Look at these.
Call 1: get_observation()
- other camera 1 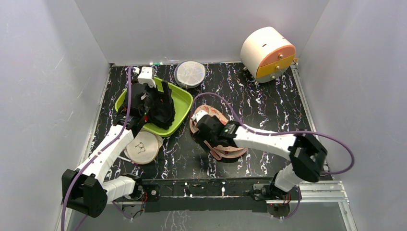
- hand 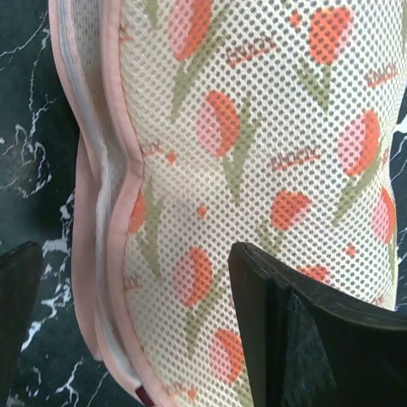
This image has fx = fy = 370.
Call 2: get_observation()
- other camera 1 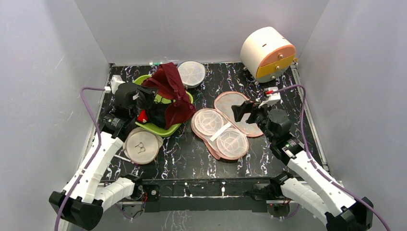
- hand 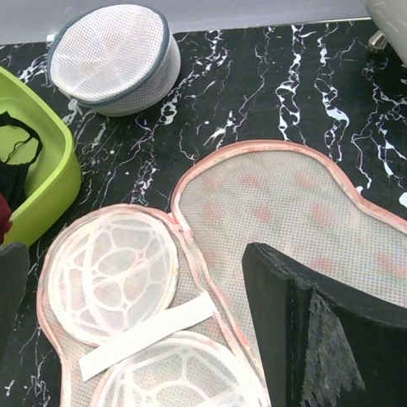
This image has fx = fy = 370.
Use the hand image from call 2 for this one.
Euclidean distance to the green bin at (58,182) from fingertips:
29.5 centimeters
